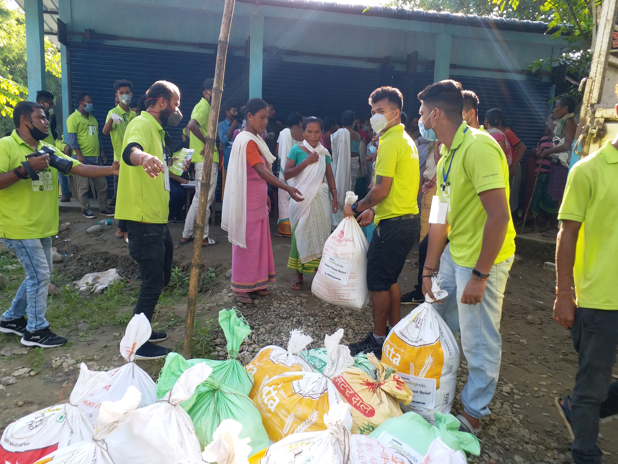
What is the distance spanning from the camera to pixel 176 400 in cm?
150

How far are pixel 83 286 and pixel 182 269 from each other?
106cm

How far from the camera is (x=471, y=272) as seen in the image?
2.10 meters

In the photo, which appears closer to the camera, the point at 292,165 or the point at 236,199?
the point at 236,199

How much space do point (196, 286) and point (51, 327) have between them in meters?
2.02

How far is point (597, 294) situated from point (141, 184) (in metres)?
2.69

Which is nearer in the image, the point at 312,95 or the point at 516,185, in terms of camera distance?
the point at 516,185

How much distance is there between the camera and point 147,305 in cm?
300

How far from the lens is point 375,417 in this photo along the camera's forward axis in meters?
1.88

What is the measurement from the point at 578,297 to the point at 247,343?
223cm

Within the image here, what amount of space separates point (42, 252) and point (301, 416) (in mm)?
2419

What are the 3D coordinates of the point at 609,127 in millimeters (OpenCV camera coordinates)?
(2387, -828, 3295)

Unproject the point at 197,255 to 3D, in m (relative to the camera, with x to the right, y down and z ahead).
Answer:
(-0.62, 0.13, 2.31)

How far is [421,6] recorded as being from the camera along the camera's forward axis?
1441 centimetres

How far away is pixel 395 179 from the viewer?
2.93 meters

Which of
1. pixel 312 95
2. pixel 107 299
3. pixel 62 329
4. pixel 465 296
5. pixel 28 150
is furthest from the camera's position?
pixel 312 95

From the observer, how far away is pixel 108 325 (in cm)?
366

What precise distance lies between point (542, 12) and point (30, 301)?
9859 millimetres

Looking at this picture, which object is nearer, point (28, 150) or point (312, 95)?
point (28, 150)

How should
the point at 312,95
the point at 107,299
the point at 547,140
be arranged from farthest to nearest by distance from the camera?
the point at 312,95 → the point at 547,140 → the point at 107,299

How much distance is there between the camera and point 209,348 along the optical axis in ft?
10.2

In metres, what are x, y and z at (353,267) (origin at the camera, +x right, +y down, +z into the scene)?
(0.33, 0.26, 3.01)

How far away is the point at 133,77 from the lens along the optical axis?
299 inches
